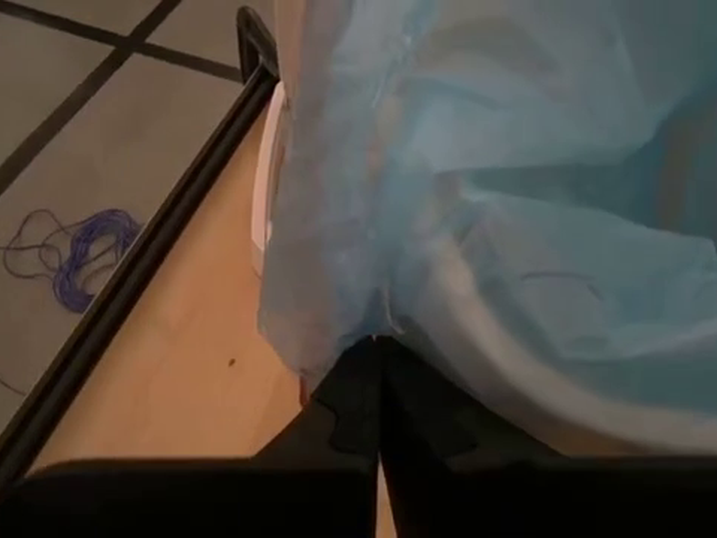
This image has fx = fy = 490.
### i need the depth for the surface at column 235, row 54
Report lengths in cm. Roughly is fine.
178 cm

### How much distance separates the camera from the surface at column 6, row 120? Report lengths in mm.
1502 mm

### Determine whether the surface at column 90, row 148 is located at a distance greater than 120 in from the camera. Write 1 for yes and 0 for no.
0

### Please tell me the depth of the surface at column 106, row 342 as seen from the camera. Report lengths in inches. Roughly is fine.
13 in

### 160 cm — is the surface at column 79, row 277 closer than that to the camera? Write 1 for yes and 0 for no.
1

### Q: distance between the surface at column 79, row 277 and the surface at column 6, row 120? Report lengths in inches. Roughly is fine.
27 in

